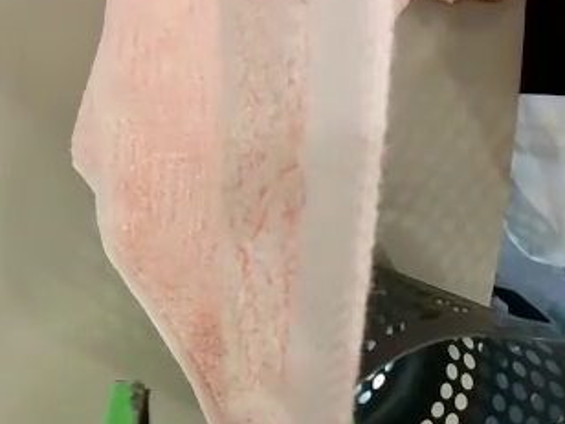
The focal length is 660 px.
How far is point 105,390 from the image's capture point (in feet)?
1.680

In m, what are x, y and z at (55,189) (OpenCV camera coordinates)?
(-0.164, -0.017, 0.462)

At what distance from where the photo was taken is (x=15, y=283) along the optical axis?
46.7 cm

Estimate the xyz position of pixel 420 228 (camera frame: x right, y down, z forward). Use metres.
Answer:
(0.123, 0.014, 0.577)

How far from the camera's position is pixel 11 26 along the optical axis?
42.3 cm

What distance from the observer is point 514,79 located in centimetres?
57.6

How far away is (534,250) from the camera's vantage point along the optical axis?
0.642 meters

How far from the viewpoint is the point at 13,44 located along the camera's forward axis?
427mm

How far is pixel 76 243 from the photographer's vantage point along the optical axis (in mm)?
476

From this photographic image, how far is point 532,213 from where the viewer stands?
1.993 ft

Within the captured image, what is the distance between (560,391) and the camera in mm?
454

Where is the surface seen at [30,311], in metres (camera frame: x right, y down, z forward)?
(-0.192, 0.075, 0.476)

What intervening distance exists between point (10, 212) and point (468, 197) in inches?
15.41

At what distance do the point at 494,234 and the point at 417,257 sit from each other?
8.7cm
